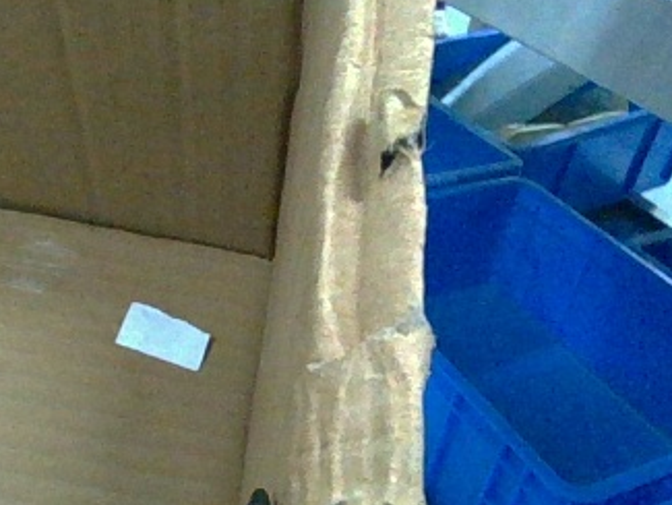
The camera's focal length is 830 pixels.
**How far from the camera would you say the small white label @ x=164, y=336 is? (in inches)**
11.2

**Compute the depth of point x=23, y=187 in camera coordinates. (in inches)**
11.8

**Measure point x=402, y=265 to the small white label @ x=164, y=336, straight line. (in inches)**
8.5

**Find the distance between point x=224, y=40 and point x=404, y=121. (in inches)**
6.1

**How far into the scene is point x=294, y=472, counting from the camera? (in inches)**
3.0

